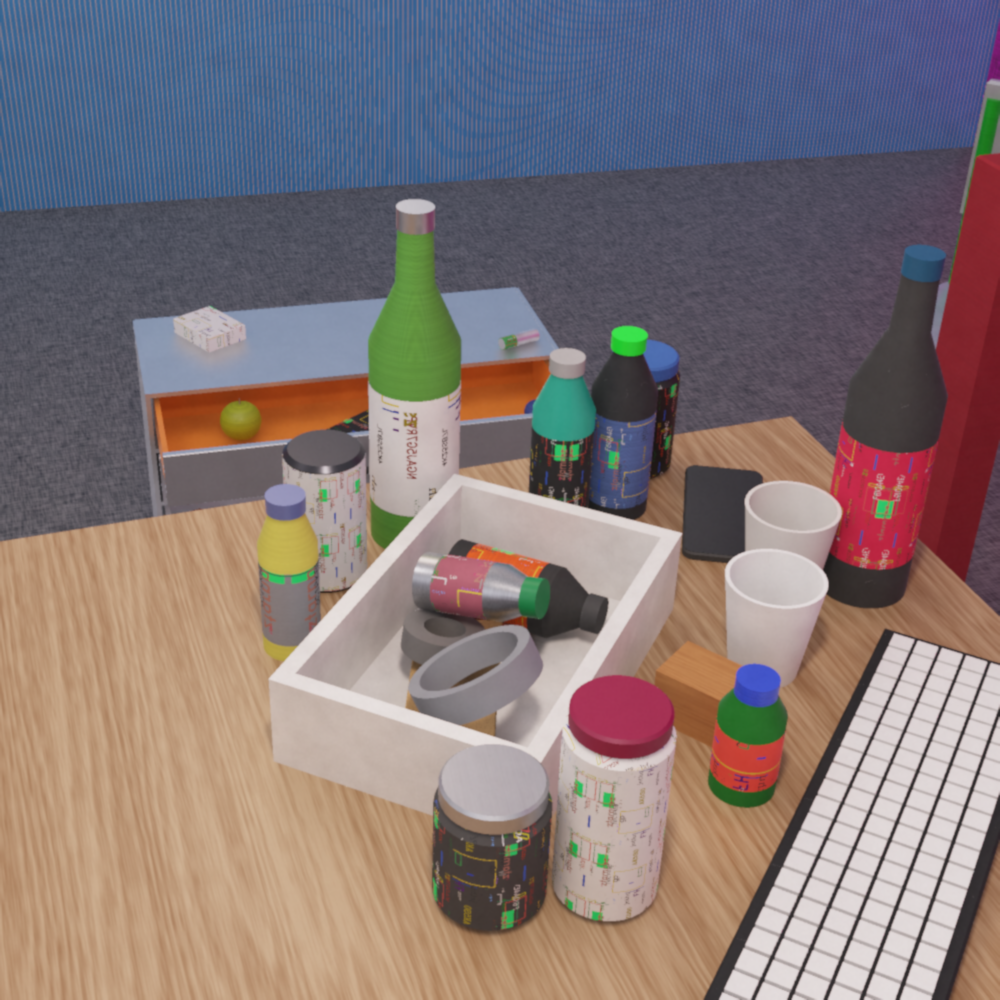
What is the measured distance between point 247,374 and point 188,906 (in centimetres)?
153.7

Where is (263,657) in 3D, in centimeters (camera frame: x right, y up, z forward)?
(-18.3, -12.2, 118.1)

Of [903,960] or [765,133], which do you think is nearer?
[903,960]

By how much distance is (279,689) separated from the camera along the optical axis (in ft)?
3.422

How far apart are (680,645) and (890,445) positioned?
226 mm

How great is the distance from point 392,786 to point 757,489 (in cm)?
40.1

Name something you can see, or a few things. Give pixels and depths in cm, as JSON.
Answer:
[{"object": "bottle", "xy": [477, 588], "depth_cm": 111.9}, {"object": "jar", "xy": [491, 837], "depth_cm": 91.3}]

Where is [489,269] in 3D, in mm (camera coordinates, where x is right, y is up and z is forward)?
(-28, 609, 4021)

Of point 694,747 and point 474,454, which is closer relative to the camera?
point 694,747

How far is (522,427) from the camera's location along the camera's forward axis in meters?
2.360

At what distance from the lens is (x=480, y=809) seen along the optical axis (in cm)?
90.9

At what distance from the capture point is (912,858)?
3.287 ft

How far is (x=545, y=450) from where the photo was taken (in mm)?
1294

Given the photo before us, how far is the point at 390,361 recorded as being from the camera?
3.967 feet

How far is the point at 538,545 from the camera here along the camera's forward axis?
4.135ft

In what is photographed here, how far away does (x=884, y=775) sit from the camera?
1071mm

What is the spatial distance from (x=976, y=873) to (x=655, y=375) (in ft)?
1.760

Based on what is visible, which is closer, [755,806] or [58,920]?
[58,920]
